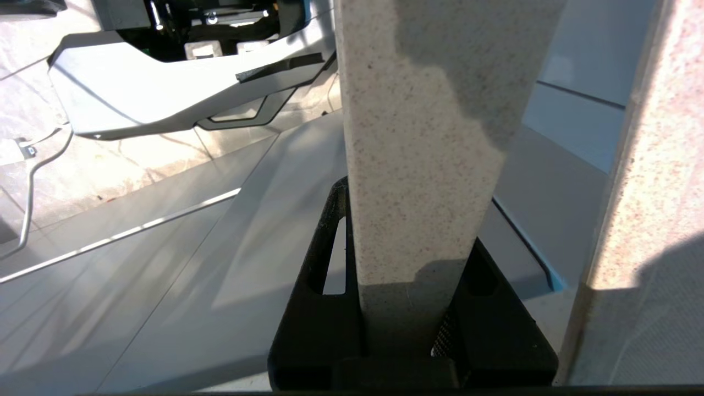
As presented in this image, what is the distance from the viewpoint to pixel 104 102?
0.62 metres

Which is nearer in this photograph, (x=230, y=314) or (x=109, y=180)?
(x=230, y=314)

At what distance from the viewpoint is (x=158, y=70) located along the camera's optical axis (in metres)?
0.63

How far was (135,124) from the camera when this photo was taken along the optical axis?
25.36 inches

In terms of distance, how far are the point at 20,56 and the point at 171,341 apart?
984 millimetres

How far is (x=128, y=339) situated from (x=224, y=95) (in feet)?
1.59

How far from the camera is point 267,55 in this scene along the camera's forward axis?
24.31 inches

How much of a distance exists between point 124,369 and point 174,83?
1.730 ft

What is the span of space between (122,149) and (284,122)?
442 millimetres

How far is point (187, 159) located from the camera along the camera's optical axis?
0.95m

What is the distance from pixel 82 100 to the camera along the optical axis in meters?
0.62

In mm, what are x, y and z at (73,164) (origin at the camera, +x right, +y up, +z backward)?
(-740, 99, -944)

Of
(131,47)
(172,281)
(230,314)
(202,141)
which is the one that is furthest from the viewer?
(202,141)

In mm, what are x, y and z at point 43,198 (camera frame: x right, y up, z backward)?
(-867, 8, -996)

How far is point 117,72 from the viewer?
2.035ft

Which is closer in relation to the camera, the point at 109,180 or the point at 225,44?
the point at 225,44

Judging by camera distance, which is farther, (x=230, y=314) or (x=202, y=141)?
(x=202, y=141)

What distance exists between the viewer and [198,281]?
339 millimetres

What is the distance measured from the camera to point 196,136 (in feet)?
2.88

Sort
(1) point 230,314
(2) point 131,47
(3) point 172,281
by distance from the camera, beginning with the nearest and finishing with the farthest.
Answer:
(1) point 230,314 → (3) point 172,281 → (2) point 131,47

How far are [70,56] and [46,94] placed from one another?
377 millimetres

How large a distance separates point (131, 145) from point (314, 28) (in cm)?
61.3

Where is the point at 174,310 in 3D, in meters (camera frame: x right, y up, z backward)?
(-0.154, -0.095, -0.309)
